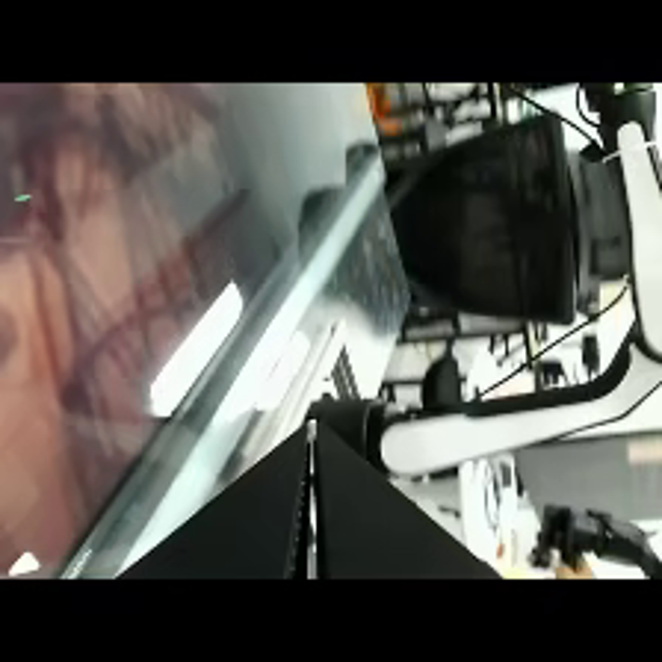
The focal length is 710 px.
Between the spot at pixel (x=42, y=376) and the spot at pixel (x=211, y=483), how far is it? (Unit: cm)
21.6 cm
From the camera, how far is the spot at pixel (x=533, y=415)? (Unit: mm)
696 mm
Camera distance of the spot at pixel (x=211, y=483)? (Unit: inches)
24.1 in
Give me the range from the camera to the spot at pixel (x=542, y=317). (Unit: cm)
169.5 cm
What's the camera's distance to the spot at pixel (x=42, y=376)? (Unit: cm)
43.9 cm
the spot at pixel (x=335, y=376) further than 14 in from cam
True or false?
true
